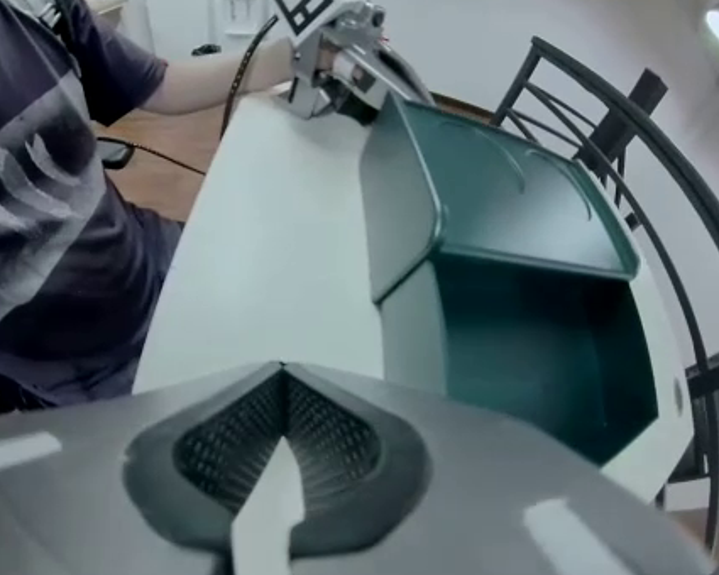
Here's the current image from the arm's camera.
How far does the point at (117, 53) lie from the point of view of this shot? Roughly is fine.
around 139 millimeters
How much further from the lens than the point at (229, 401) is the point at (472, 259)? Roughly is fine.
around 57 millimeters
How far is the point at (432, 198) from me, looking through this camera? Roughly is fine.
around 114 millimeters
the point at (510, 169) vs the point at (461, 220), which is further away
the point at (510, 169)
